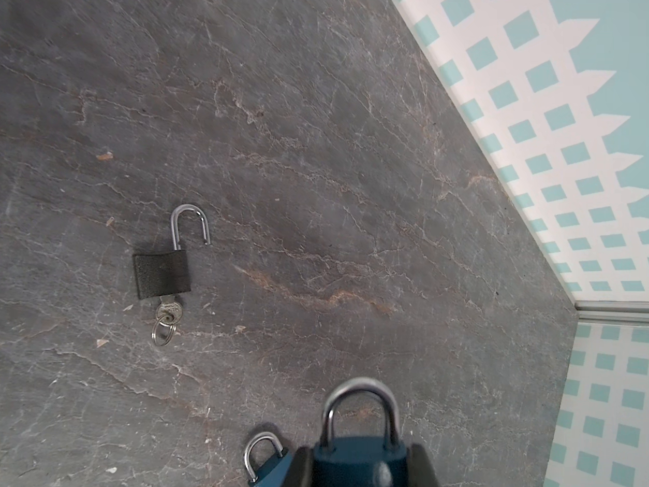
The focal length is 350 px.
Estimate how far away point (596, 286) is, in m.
0.678
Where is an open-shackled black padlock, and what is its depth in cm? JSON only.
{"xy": [159, 271], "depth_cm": 23.1}
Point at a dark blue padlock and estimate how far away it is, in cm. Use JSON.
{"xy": [359, 465], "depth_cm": 8.2}
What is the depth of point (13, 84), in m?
0.200
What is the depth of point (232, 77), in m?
0.279
